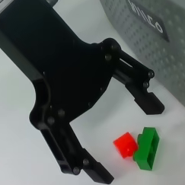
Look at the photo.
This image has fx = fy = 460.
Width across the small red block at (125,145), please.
about 1.6 centimeters

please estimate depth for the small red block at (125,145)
about 37.1 centimeters

